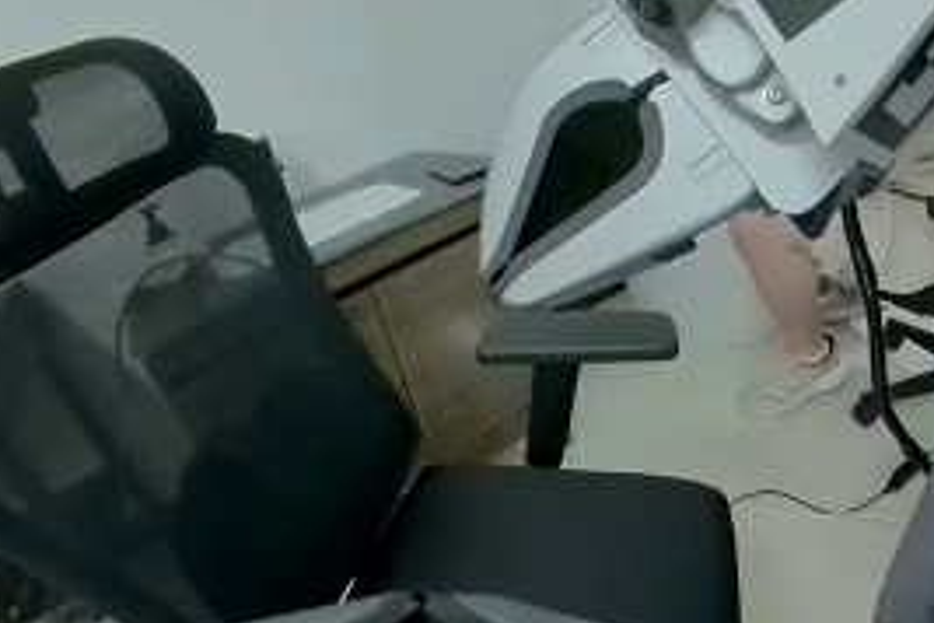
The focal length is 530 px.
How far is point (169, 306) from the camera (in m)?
0.50
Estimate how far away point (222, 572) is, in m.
0.48
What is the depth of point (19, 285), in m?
0.39
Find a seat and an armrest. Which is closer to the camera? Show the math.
Seat: pixel (113, 369), depth: about 44.5 cm
Armrest: pixel (526, 337), depth: about 63.4 cm
Comparison: 44.5 < 63.4
Answer: seat
